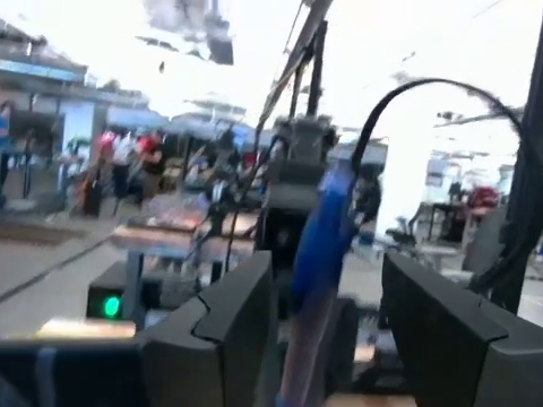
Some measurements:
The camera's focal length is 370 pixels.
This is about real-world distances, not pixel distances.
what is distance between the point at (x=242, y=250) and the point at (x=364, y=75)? around 3.29 m
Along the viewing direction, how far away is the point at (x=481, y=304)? around 0.07 m
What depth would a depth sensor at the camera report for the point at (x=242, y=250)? around 1.49 m
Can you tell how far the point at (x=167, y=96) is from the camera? around 4.83 m
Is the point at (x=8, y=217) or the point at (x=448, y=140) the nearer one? the point at (x=448, y=140)
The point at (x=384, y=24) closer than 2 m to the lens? no
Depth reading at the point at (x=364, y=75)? around 4.09 m
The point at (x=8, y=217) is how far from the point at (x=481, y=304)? around 5.72 m
